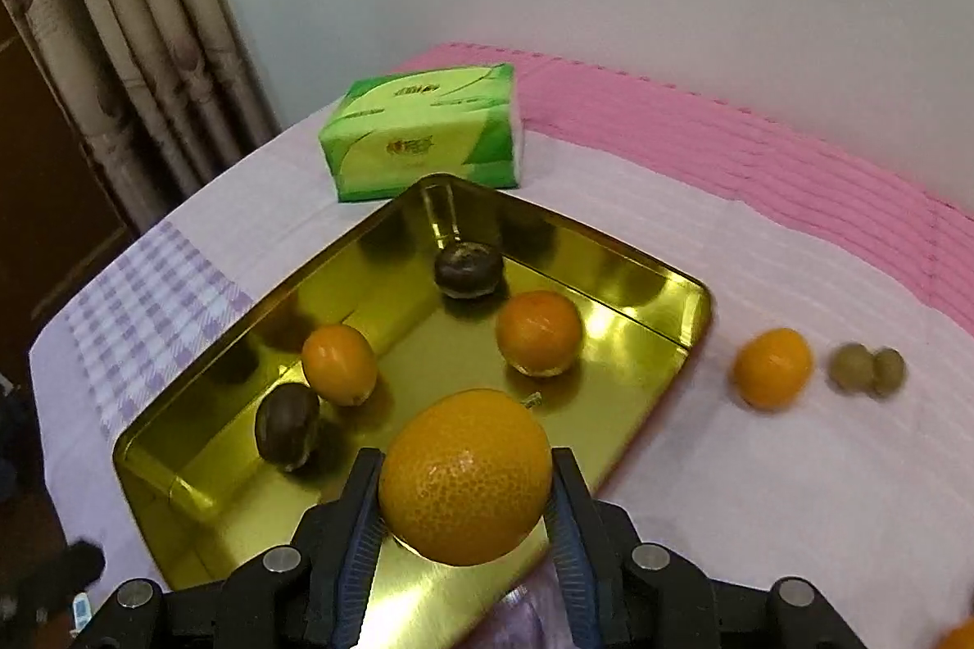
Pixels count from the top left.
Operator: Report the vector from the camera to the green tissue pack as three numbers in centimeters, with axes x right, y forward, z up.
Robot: [-2.6, 31.2, 12.5]
